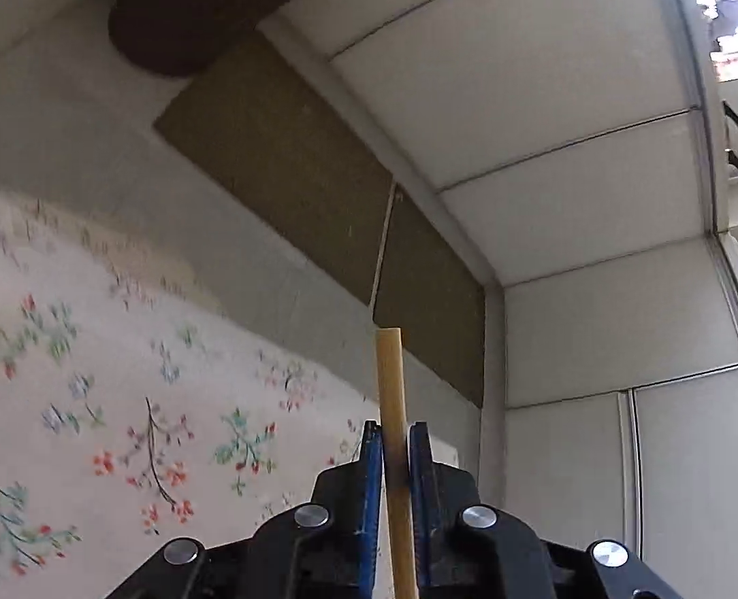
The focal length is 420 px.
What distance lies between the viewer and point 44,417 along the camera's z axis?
5.37 inches

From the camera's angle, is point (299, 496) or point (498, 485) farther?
point (498, 485)

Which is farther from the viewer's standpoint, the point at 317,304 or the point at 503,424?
the point at 503,424

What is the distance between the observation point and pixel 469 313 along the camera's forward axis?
1167 mm

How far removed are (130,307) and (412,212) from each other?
0.913 m

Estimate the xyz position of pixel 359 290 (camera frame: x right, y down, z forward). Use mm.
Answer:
(-19, -17, 787)

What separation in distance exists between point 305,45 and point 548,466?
1.064 m

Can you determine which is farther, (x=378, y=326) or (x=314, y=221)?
(x=378, y=326)

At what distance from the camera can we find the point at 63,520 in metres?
0.129

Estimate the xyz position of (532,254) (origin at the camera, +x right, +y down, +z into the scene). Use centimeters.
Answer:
(45.5, -13.1, 110.9)

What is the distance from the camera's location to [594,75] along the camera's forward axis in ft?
2.115

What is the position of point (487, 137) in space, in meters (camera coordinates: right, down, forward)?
(0.250, -0.358, 0.841)

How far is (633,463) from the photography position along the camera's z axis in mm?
728

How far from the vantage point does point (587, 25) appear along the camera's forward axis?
0.563 meters

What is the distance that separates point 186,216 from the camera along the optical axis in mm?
519

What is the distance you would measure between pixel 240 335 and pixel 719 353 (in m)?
0.999

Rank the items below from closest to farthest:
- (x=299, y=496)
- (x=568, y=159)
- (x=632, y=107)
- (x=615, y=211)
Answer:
(x=299, y=496) < (x=632, y=107) < (x=568, y=159) < (x=615, y=211)

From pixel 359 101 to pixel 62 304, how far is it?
2.654 ft

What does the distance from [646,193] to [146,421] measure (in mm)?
1067

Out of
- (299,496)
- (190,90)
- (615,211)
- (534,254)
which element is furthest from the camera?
(534,254)

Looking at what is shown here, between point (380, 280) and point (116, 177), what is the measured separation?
0.546m

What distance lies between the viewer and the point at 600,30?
1.847 feet

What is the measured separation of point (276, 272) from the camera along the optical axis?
628mm
